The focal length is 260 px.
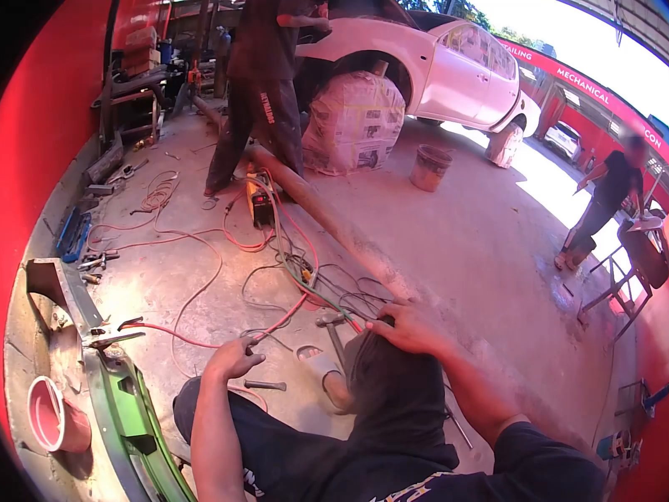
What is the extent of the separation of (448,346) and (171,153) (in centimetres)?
244.9

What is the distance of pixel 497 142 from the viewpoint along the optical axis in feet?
9.300

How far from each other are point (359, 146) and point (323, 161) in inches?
11.35

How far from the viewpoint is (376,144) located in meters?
1.861

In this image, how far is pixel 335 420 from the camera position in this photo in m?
0.709

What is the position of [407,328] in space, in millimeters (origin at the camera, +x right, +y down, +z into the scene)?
(118, 127, 393)

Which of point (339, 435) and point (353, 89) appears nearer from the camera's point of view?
point (339, 435)

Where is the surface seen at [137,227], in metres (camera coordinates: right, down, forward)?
(-1.173, -0.150, 1.173)

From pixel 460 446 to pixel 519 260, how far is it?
146.9 centimetres

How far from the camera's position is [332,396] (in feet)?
2.338

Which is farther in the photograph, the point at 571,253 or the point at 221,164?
the point at 571,253

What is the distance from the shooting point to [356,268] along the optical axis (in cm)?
126.8

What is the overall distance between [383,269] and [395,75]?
1738 millimetres

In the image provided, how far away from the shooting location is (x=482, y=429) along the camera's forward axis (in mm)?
312

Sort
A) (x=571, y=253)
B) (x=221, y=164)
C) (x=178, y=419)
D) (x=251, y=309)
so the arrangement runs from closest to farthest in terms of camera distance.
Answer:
1. (x=178, y=419)
2. (x=251, y=309)
3. (x=221, y=164)
4. (x=571, y=253)

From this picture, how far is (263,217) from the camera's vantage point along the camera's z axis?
1.283 m

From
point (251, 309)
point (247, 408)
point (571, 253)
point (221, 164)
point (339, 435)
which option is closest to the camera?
point (247, 408)

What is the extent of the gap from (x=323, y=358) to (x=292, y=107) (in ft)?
3.899

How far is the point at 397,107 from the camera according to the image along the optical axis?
169.9 centimetres

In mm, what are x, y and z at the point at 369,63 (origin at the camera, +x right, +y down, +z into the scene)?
(206, -1289, 1393)

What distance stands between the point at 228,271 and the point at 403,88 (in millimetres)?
1865

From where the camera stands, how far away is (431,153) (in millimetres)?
1879
